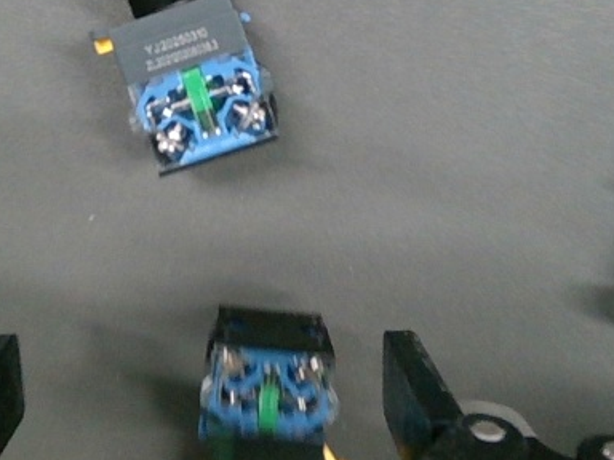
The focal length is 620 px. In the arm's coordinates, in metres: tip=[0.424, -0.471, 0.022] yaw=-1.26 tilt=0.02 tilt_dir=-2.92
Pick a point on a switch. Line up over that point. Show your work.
Switch: pixel (269, 396)
Going straight down, the gripper lands at: (205, 363)
Offset right in the picture ≈ 0.018 m
Offset up in the picture ≈ -0.007 m
Picture right, in the arm's axes = (cos(yaw), sin(yaw)) = (cos(-1.26), sin(-1.26)) = (0.306, -0.952)
Picture up, in the arm's axes = (-sin(yaw), cos(yaw)) = (0.952, 0.306)
Move = offset right × picture right + offset up × picture up = 0.018 × (0.306, -0.952) + (-0.007) × (0.952, 0.306) = (-0.001, -0.019) m
Goal = tip + move = (0.424, -0.471) + (-0.001, -0.019) = (0.423, -0.490) m
Distance to move = √((-0.001)² + (-0.019)²) = 0.019 m
Lined up already (within 0.02 m)? 0.019 < 0.02, so yes
